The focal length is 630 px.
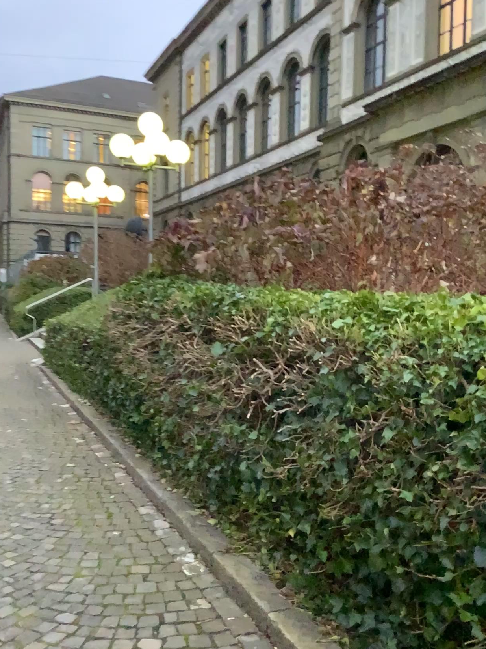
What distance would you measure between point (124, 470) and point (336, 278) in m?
2.27

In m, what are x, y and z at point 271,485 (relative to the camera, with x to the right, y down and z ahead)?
(0.15, 0.83, 3.20)

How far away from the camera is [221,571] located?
3.23 meters

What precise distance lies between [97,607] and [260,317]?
5.66 ft

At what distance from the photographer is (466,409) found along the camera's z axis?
203 centimetres

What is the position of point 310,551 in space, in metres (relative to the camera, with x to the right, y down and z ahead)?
(0.31, 1.03, 2.85)

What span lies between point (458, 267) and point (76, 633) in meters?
3.08

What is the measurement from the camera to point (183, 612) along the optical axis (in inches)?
113

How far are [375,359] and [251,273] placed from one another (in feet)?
8.45

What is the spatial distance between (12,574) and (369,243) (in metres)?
3.05

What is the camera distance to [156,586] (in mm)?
3114

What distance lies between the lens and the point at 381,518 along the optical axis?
2.34 m

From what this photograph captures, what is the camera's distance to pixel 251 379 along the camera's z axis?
11.2ft

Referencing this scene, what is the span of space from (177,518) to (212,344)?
113cm

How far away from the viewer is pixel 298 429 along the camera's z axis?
9.81ft

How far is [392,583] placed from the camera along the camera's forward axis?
2.30 metres

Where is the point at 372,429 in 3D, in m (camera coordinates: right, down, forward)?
(0.51, 0.41, 2.44)

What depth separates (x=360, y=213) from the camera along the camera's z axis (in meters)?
4.61
